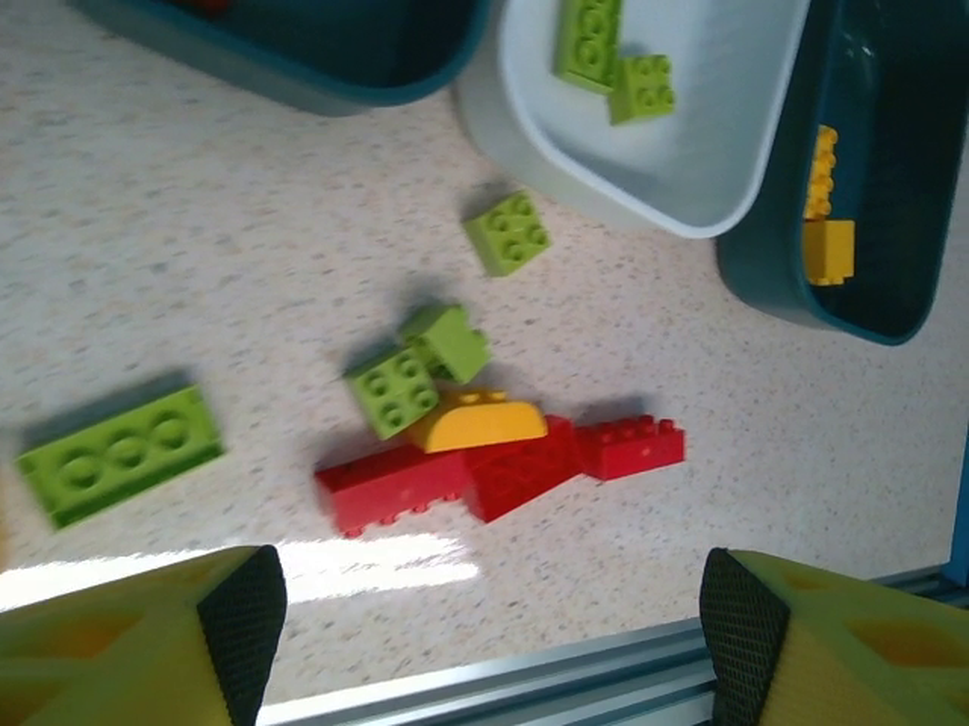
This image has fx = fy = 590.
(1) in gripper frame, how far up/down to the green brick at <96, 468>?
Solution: 2.4 inches down
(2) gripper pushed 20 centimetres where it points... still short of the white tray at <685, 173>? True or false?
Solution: true
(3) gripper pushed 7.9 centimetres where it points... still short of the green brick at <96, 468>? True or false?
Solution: true
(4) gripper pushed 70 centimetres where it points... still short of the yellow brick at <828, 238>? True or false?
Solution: false
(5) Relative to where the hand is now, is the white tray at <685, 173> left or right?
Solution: right
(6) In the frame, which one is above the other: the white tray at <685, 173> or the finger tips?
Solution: the white tray at <685, 173>
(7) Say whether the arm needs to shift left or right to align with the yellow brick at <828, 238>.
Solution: right
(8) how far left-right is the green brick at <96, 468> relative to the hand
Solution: 5.8 inches left
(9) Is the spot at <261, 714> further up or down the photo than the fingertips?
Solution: down
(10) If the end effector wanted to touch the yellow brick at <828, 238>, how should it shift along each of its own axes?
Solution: 8.8 inches right, then 1.2 inches down, then 12.7 inches forward
